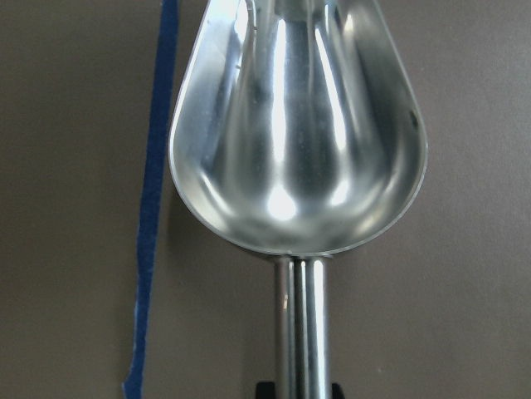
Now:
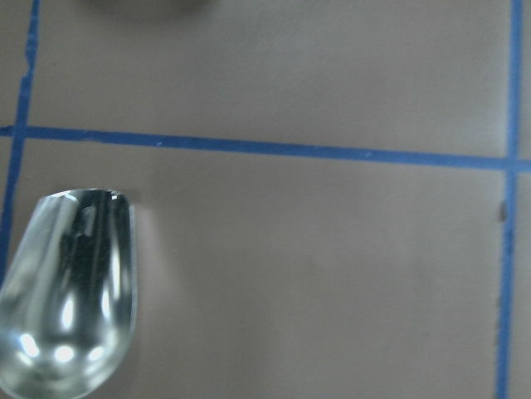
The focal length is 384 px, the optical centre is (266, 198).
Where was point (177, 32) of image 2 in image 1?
out of view
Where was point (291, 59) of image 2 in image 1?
out of view
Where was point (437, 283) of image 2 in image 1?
out of view
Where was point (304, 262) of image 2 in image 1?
out of view
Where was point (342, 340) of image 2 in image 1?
out of view
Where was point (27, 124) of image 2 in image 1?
out of view
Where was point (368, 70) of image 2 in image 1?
out of view
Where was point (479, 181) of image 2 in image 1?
out of view
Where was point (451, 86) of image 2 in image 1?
out of view
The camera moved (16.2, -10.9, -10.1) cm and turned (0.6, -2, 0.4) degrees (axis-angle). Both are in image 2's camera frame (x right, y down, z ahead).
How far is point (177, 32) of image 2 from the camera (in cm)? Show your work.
Same point in image 1: out of view, so can't triangulate
Depth ≈ 31.9 cm
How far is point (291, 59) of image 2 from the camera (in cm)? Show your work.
Same point in image 1: out of view, so can't triangulate
Depth ≈ 32.0 cm
